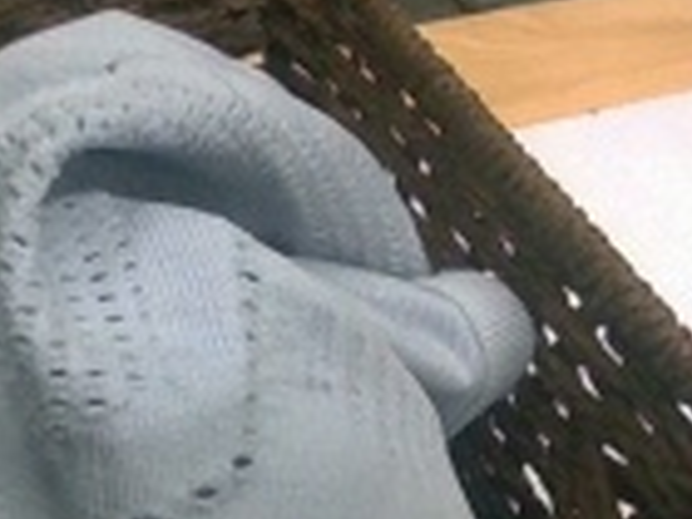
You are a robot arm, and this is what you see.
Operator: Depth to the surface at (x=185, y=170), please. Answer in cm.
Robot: 13.6 cm.
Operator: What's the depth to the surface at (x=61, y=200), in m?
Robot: 0.124 m.
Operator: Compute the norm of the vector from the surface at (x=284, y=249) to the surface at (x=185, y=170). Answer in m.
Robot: 0.030 m.
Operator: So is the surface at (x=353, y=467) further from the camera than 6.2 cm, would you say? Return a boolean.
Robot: True
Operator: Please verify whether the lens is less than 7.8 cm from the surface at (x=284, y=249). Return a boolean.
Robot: False
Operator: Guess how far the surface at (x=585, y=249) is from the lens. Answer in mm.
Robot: 175 mm.
